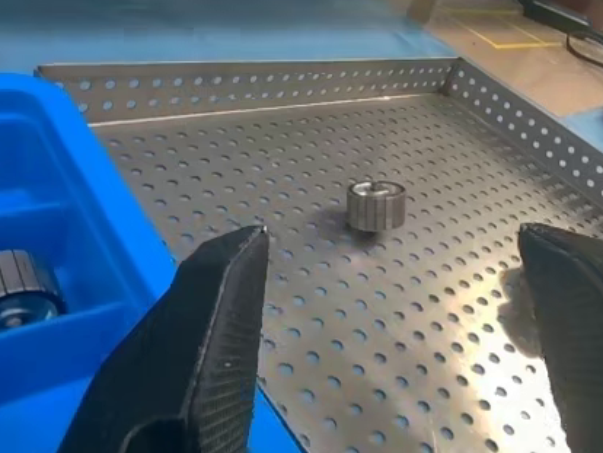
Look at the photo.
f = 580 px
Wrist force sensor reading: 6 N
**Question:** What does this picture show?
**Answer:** A small ribbed metal cylinder sits on a perforated metal tray, with dark gripper fingers in the foreground and a blue plastic bin on the left.

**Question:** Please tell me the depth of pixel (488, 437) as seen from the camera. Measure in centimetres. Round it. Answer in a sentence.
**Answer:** Its depth is about 25 cm.

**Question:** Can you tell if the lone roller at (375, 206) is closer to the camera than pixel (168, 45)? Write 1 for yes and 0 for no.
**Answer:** 1

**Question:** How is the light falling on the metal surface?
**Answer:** Bright glare at the lower right

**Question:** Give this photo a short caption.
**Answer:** Ribbed metal part on a perforated tray

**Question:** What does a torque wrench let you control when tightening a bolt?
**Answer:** How much torque is applied

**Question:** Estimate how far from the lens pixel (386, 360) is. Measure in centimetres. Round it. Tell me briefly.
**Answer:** About 26 cm from the camera.

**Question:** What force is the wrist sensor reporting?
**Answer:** The wrist sensor is reporting 6 N.

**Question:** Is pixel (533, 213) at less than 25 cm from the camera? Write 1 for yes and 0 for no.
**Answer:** 0

